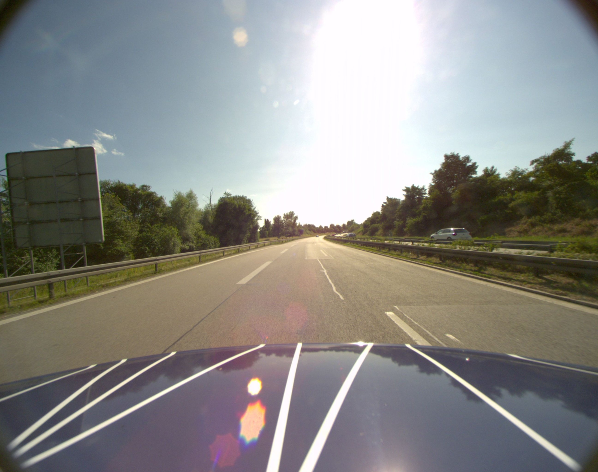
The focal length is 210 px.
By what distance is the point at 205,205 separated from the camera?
62.4 meters

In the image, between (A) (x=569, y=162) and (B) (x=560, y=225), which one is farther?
(A) (x=569, y=162)

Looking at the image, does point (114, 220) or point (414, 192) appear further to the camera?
point (414, 192)

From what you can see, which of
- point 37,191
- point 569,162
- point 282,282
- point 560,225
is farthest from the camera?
point 569,162

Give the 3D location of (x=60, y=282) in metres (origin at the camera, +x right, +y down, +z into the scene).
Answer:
(-6.67, 1.23, 5.84)

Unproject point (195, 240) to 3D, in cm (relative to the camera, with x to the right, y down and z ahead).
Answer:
(-1924, 48, 3847)

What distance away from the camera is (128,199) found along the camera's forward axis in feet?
96.9

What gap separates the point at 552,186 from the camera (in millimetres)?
25105

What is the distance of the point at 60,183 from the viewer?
26.8ft

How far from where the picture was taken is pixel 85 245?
26.9ft

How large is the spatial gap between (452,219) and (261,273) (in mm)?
39999

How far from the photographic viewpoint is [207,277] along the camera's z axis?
348 inches

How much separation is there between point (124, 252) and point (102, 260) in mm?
2113

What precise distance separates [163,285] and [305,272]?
549cm

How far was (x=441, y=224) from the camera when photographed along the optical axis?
3944cm

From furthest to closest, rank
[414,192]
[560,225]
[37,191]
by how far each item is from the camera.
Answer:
[414,192], [560,225], [37,191]

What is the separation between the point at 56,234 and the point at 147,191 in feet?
101

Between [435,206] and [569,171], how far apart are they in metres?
15.9

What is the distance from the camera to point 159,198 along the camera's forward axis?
110 ft

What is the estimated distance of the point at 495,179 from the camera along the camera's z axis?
32311 millimetres

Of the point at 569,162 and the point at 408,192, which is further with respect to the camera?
the point at 408,192

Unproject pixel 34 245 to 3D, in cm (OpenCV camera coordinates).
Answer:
(-1042, 29, 822)

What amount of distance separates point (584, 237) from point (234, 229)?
172 ft
